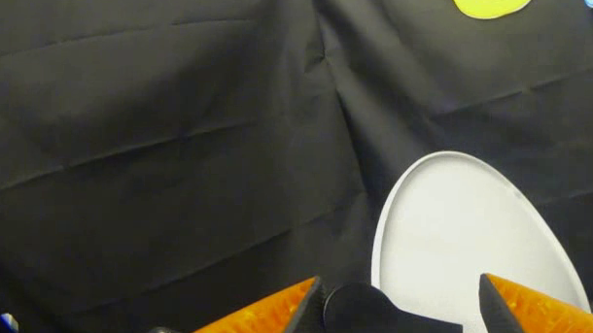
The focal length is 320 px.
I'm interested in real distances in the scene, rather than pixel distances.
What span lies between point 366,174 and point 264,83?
0.453 m

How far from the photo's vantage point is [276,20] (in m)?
0.959

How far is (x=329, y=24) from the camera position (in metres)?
1.018

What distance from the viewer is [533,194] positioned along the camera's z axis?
71.9 centimetres

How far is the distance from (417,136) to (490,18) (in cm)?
47.0

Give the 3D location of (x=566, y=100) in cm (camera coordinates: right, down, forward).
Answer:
(69.8, -20.2, 60.2)

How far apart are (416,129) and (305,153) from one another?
1.131ft

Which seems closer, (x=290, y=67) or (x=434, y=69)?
(x=434, y=69)

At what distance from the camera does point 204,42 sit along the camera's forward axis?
0.825 metres

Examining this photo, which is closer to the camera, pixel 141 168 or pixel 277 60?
pixel 141 168

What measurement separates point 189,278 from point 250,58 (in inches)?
27.12

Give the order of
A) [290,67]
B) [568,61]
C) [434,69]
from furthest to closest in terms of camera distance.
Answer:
[290,67] > [434,69] > [568,61]

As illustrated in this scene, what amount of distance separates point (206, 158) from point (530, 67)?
89.9cm

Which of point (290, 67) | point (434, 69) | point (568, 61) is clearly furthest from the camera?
point (290, 67)

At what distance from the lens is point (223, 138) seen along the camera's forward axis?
0.815m

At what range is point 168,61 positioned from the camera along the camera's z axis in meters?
0.762

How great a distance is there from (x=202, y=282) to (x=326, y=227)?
0.399 metres

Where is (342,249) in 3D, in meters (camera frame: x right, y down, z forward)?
(0.125, 0.283, 0.919)

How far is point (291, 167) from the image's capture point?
89.4cm

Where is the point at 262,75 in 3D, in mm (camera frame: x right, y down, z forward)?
(-112, -299, 905)

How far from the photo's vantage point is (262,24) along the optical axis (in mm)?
930

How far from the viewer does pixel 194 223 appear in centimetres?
73.3

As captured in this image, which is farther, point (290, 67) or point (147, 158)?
point (290, 67)
